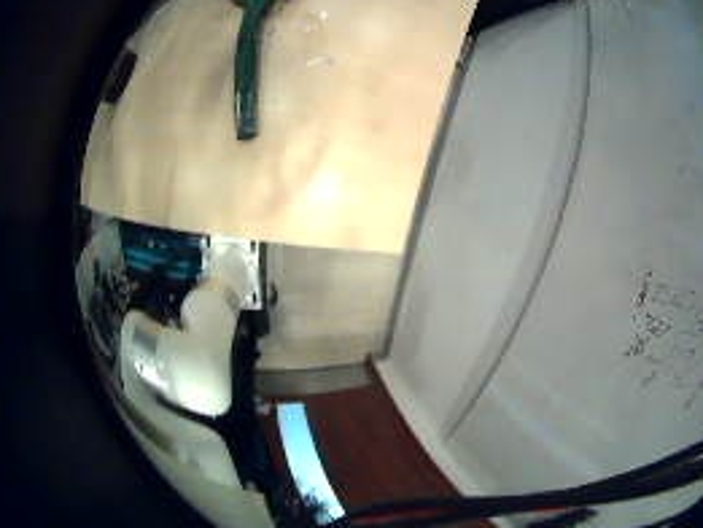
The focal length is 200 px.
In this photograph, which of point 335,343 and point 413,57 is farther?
point 335,343

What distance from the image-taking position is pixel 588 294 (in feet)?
1.00

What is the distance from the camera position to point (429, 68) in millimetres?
290

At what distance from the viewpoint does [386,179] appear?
400 mm

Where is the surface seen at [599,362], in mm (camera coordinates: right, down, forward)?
(641, 345, 255)

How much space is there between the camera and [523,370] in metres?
0.52

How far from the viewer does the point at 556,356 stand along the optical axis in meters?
0.40

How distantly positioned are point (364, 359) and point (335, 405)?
0.51m

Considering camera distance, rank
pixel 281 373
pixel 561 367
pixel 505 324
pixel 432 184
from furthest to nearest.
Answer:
pixel 281 373 → pixel 432 184 → pixel 505 324 → pixel 561 367

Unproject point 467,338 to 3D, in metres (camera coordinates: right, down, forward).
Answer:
(0.504, 0.369, 0.820)

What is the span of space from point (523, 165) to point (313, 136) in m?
0.72

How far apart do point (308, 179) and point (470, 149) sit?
85.9 centimetres

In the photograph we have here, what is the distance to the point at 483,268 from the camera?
0.72 m

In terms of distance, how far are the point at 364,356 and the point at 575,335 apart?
63.03 inches

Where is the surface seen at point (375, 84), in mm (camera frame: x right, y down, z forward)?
(14, -339, 304)

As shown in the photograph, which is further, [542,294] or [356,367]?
[356,367]

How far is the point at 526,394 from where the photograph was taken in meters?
0.50

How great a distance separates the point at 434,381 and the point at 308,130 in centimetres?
130.4

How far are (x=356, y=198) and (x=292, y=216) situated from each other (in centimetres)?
13.2

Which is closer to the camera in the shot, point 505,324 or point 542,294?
point 542,294

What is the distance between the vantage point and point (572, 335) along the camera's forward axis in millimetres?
352

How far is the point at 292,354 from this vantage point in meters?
1.56

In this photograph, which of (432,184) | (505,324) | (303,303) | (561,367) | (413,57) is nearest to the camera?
(413,57)
